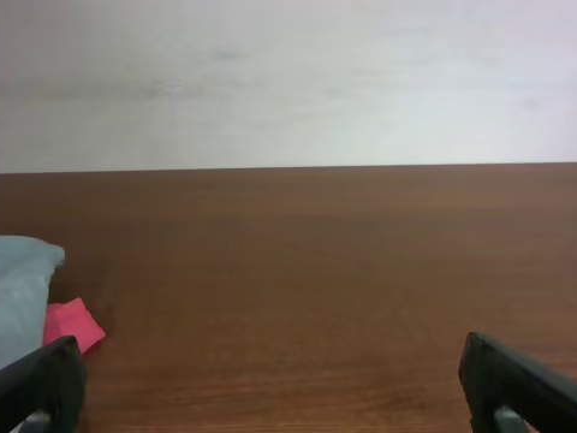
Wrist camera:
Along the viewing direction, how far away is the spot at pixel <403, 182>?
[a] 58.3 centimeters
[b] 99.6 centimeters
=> a
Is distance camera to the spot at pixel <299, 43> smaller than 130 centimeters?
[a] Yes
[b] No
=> a
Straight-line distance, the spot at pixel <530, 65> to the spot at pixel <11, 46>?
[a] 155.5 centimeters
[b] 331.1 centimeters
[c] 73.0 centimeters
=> c
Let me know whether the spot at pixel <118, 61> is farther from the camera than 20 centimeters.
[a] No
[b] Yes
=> b
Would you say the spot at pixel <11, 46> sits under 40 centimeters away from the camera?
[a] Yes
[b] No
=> b
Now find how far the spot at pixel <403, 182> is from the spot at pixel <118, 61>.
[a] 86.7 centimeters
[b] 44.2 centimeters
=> b
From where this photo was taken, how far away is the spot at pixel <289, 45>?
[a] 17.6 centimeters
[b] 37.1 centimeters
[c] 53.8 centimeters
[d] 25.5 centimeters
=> c
